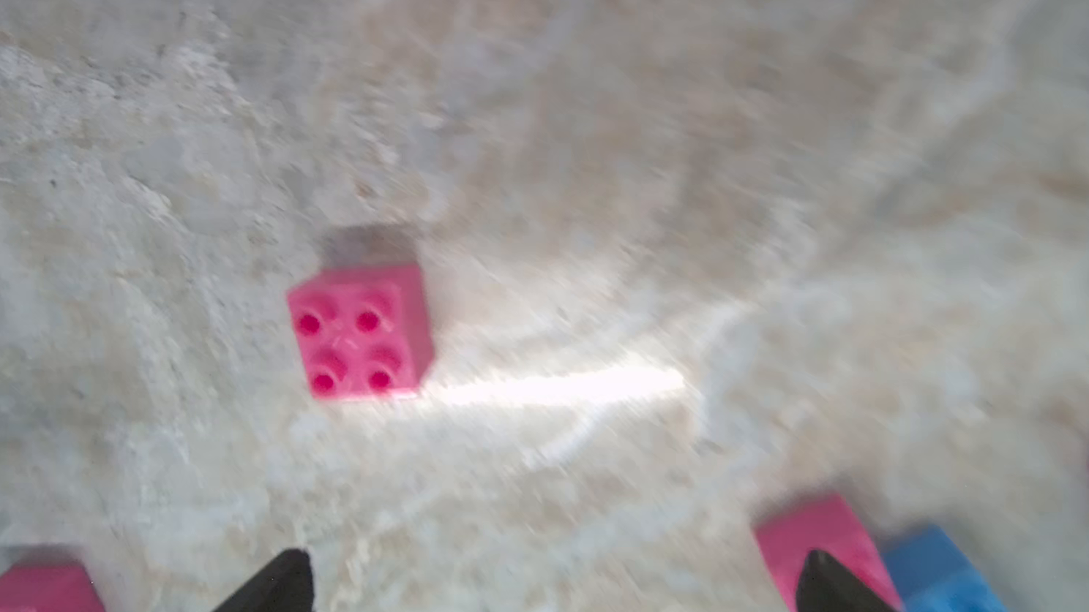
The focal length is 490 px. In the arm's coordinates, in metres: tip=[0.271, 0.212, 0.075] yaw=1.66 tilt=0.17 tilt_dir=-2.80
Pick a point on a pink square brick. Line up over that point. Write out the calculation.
Pink square brick: pixel (357, 308)
Spot straight below the gripper: (576, 407)
Gap right in the picture ≈ -0.056 m
Gap up in the picture ≈ 0.036 m
Picture right, in the arm's axes = (cos(yaw), sin(yaw)) = (cos(1.66), sin(1.66)) = (-0.089, 0.996)
Picture up, in the arm's axes = (-sin(yaw), cos(yaw)) = (-0.996, -0.089)
Move = gap right × picture right + gap up × picture up = -0.056 × (-0.089, 0.996) + 0.036 × (-0.996, -0.089) = (-0.031, -0.059) m
Target = tip + move = (0.271, 0.212) + (-0.031, -0.059) = (0.240, 0.153) m
Length of the move = √((-0.031)² + (-0.059)²) = 0.067 m
Already lined up (within 0.02 m)? 0.067 ≥ 0.02, so no
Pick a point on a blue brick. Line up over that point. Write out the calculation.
Blue brick: pixel (957, 610)
Spot straight below the gripper: (576, 407)
Gap right in the picture ≈ 0.117 m
Gap up in the picture ≈ -0.053 m
Picture right, in the arm's axes = (cos(yaw), sin(yaw)) = (cos(1.66), sin(1.66)) = (-0.089, 0.996)
Picture up, in the arm's axes = (-sin(yaw), cos(yaw)) = (-0.996, -0.089)
Move = gap right × picture right + gap up × picture up = 0.117 × (-0.089, 0.996) + (-0.053) × (-0.996, -0.089) = (0.042, 0.121) m
Target = tip + move = (0.271, 0.212) + (0.042, 0.121) = (0.313, 0.333) m
Length of the move = √(0.042² + 0.121²) = 0.128 m
Already lined up (within 0.02 m)? 0.128 ≥ 0.02, so no
